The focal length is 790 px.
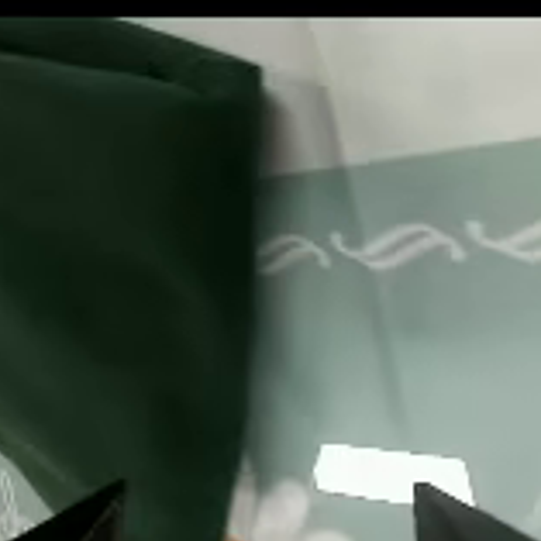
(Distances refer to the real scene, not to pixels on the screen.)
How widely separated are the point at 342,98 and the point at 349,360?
69 mm

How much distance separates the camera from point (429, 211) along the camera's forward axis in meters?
0.183

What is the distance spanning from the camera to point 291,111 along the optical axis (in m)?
0.197

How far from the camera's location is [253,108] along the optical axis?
20.1 cm

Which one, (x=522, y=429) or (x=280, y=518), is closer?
(x=522, y=429)

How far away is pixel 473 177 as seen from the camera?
0.570 feet

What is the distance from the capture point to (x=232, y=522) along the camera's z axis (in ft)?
0.893

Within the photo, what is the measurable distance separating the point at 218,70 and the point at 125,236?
0.185 feet

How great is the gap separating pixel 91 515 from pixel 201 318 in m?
0.077

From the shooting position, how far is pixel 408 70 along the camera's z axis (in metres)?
0.175

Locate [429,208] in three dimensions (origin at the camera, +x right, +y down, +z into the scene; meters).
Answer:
(0.036, -0.014, 0.183)

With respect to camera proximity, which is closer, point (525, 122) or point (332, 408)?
point (525, 122)

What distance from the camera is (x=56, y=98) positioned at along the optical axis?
0.228m

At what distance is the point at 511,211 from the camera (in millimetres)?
171

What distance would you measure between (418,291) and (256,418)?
7.9cm

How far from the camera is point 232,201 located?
213 millimetres

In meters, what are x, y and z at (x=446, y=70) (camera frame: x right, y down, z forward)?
(0.036, -0.041, 0.169)

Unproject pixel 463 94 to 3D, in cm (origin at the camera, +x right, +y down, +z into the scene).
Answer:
(4.0, -3.6, 16.9)

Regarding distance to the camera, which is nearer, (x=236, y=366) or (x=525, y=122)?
(x=525, y=122)

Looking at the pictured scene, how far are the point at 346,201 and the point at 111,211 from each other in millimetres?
72
